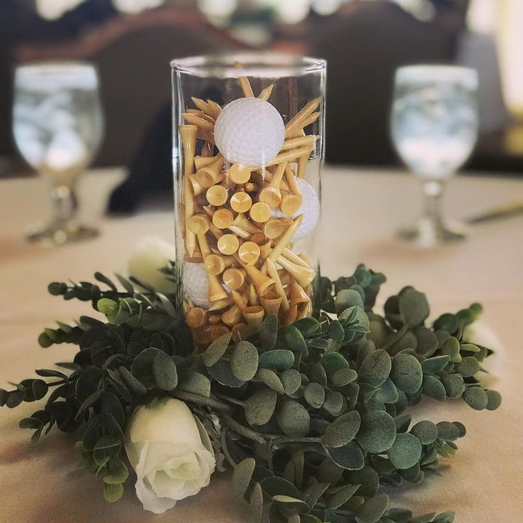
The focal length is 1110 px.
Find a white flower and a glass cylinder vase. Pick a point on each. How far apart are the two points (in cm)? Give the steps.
White flower: at (168, 453), depth ~ 57.6 cm
Glass cylinder vase: at (246, 190), depth ~ 63.2 cm
Gap across the image ~ 14.6 cm
Depth gap = 63.2 - 57.6 = 5.6 cm
Distance = sqrt(gap across the image**2 + depth gap**2) = sqrt(14.6**2 + 5.6**2) = 15.6 cm
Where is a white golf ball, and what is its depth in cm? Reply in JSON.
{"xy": [249, 131], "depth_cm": 61.9}
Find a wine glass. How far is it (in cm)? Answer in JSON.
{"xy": [58, 136], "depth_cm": 106.2}
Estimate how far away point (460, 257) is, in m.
1.034
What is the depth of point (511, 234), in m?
1.106
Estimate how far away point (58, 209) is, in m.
1.133
